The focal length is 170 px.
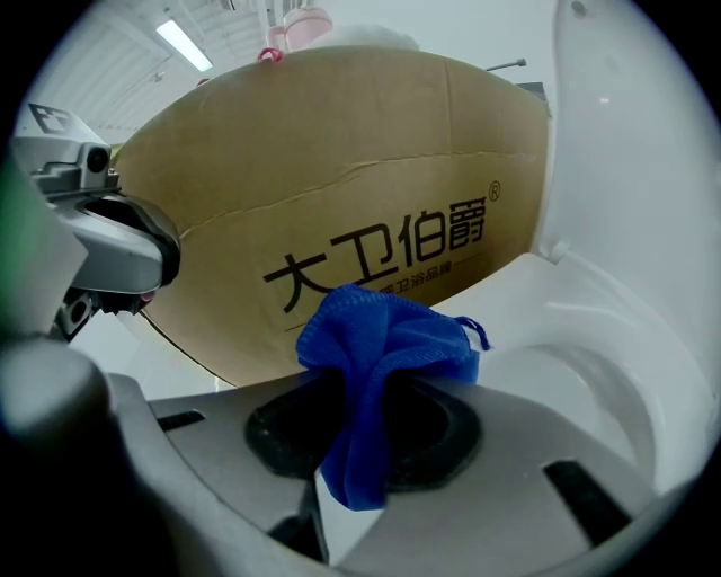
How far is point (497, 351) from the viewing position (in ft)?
0.362

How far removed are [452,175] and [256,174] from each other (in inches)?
9.22

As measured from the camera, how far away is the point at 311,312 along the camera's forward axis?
24.1cm

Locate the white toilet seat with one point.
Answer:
(563, 327)

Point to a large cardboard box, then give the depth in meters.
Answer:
(339,214), 0.181 meters

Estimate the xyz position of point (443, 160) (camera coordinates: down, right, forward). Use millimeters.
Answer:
(-158, 102, 177)

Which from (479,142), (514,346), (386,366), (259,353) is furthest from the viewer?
(259,353)

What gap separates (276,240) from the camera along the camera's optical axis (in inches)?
6.84

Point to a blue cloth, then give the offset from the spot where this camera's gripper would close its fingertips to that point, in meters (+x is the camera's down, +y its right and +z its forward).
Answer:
[383,339], offset (-0.020, 0.019, -0.008)

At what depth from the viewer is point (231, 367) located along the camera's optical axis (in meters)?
0.255

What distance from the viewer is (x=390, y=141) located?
15.0cm

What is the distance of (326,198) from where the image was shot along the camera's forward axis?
16.7 centimetres

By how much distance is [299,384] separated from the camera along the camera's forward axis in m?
0.066

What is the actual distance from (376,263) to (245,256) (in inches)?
6.49

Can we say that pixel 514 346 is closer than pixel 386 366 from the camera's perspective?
No

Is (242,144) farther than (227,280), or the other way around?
(227,280)

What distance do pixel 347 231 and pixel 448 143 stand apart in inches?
6.83

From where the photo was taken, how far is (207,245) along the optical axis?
0.147 meters

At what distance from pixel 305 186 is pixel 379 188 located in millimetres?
80

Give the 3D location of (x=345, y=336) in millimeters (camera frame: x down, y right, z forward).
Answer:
(31, -11, 98)
